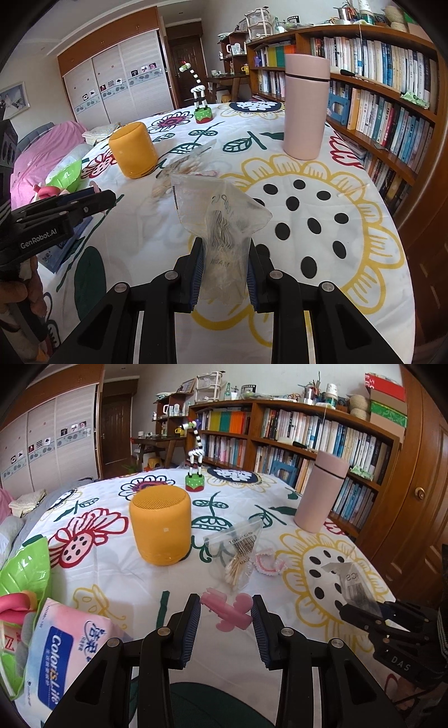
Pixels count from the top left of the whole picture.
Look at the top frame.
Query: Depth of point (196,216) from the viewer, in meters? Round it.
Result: 0.12 meters.
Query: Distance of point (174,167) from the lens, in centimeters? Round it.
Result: 22 centimeters.
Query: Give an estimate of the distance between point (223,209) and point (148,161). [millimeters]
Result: 206 millimeters.
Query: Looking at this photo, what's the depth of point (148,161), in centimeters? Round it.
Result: 26 centimeters.
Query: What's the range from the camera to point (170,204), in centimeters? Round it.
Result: 21 centimeters.
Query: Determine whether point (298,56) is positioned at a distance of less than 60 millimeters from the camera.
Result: No.
